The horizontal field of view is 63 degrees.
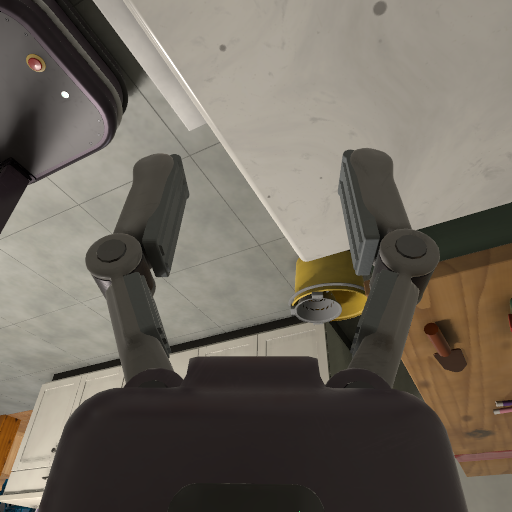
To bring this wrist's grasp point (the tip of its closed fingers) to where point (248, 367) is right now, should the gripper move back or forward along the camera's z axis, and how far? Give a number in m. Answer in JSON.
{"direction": "back", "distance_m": 0.052}

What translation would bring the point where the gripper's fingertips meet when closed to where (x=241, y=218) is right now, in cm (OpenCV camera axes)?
(-6.8, -15.3, 177.4)

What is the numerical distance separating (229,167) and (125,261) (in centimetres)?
161.7

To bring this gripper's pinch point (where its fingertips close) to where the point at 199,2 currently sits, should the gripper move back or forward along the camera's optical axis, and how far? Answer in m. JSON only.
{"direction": "forward", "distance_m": 0.317}

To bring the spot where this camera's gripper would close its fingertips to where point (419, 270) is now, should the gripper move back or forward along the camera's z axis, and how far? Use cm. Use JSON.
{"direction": "back", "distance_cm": 3.1}

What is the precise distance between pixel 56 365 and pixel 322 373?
7.077 ft

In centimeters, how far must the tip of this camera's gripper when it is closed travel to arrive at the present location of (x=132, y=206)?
3.6

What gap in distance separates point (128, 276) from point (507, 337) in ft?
3.188

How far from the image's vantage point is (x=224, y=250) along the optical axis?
6.798 ft

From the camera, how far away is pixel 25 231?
1.996 metres

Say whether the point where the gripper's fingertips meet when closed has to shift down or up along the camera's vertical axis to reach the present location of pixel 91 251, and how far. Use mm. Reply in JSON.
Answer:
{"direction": "down", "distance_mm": 18}

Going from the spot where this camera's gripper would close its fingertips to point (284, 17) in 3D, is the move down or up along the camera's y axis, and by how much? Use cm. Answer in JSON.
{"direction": "up", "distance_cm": 23.7}

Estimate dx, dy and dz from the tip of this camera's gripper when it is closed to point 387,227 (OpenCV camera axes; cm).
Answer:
(2.9, 1.2, -2.2)

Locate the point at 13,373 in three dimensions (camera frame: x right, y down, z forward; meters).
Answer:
(-1.947, 0.944, 3.324)

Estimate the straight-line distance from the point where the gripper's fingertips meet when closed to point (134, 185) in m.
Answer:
0.035

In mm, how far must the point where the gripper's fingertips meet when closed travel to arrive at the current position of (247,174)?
505

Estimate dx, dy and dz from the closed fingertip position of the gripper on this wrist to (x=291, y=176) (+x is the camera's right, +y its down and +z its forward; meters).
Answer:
(0.051, -0.099, 0.494)

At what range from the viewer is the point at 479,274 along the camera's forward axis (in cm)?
70.5

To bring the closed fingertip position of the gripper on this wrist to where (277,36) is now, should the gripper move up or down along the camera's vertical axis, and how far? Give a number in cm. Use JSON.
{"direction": "up", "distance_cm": 22.5}

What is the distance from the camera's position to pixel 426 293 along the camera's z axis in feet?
2.467
